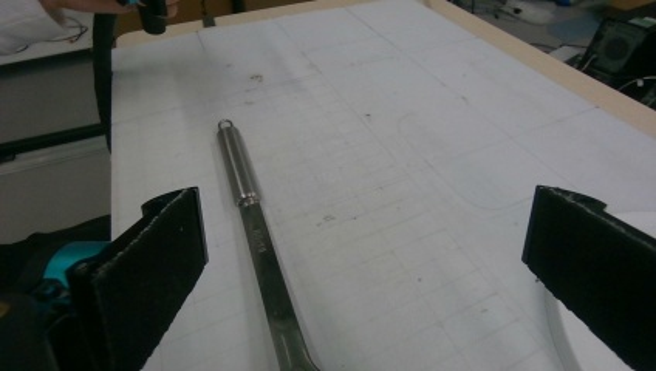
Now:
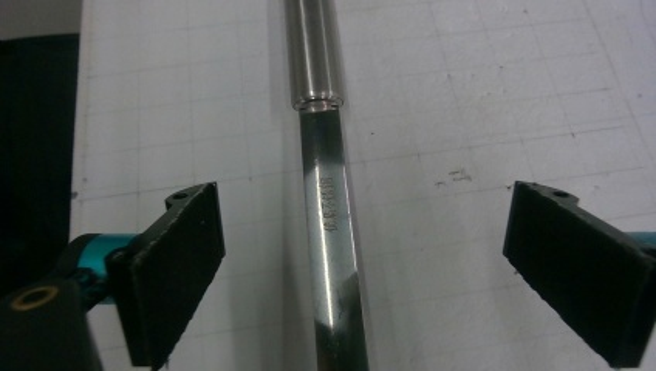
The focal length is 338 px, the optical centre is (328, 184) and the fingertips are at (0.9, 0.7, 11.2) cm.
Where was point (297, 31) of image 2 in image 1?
[230, 167]
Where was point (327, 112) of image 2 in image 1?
[253, 204]
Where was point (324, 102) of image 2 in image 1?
[250, 198]
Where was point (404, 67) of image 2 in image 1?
[291, 178]
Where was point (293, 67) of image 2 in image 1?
[231, 185]
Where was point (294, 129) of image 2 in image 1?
[238, 217]
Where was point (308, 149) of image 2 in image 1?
[246, 222]
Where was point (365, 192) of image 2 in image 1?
[281, 237]
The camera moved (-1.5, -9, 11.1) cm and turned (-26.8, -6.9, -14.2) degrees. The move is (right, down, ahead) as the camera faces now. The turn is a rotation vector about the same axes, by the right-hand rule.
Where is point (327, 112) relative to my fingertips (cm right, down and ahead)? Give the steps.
Same point in image 1: (253, 204)
Lens distortion: small
With the camera's turn undone = (253, 204) rotated by (26.8, 6.9, 14.2) degrees = (308, 24)
Parallax in y = 24 - 112 = -88 px
Pixels from centre = 24 - 184 = -160 px
Depth = (focal length * move down - pixels from centre * move ahead) / parallax = (338 * (-9) - (-160) * 11.1) / (-88) = (-3042 - (-1776)) / (-88) = -1266 / (-88) = 14.4 cm
Right of the camera = (x - centre x) * depth / focal length = (327 - 328) * 14.4 / 338 = 0.0 cm
Down from the camera = (y - centre y) * depth / focal length = (112 - 184) * 14.4 / 338 = -3.1 cm
From the fingertips = (right, down, depth) - fingertips = (0.0, -3.1, 14.4) - (0.9, 0.7, 11.2) = (-0.9, -3.8, 3.2) cm
Between the fingers? no
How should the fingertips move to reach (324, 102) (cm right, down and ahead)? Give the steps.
Same point in image 1: (250, 198)
Lens distortion: small
With the camera's turn undone = (250, 198) rotated by (26.8, 6.9, 14.2) degrees = (306, 16)
Parallax in y = 16 - 102 = -86 px
Pixels from centre = 16 - 184 = -168 px
Depth = (focal length * move down - pixels from centre * move ahead) / parallax = (338 * (-9) - (-168) * 11.1) / (-86) = (-3042 - (-1864.8)) / (-86) = -1177.2 / (-86) = 13.7 cm
Right of the camera = (x - centre x) * depth / focal length = (324 - 328) * 13.7 / 338 = -0.2 cm
Down from the camera = (y - centre y) * depth / focal length = (102 - 184) * 13.7 / 338 = -3.3 cm
From the fingertips = (right, down, depth) - fingertips = (-0.2, -3.3, 13.7) - (0.9, 0.7, 11.2) = (-1.1, -4.0, 2.5) cm
Between the fingers? no
